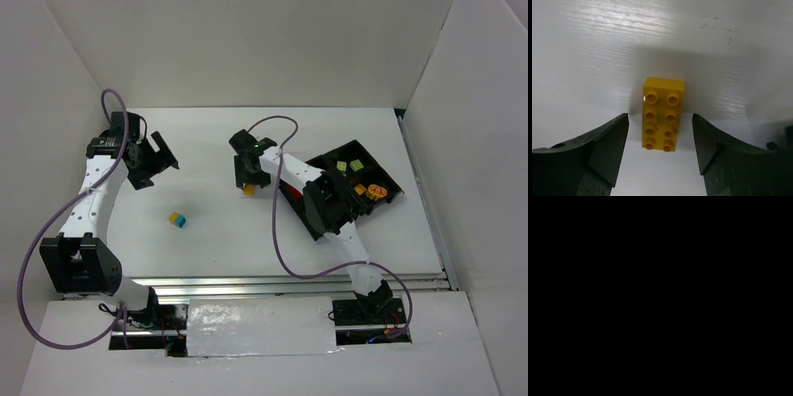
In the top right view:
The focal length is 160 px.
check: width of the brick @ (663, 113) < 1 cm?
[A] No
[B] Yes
[A]
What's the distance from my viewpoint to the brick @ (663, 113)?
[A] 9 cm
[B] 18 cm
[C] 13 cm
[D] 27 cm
[C]
